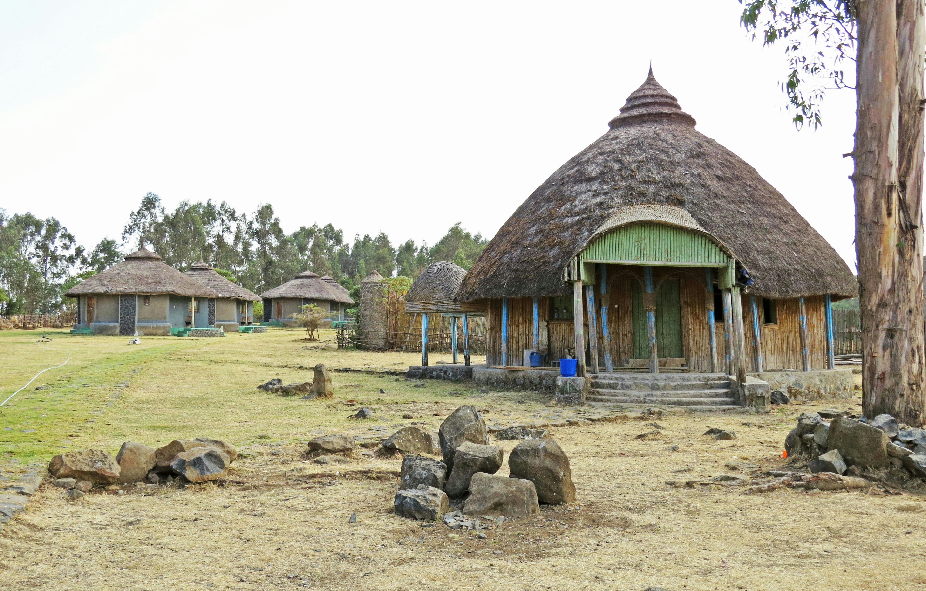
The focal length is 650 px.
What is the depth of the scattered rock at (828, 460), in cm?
613.7
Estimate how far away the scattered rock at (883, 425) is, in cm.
672.3
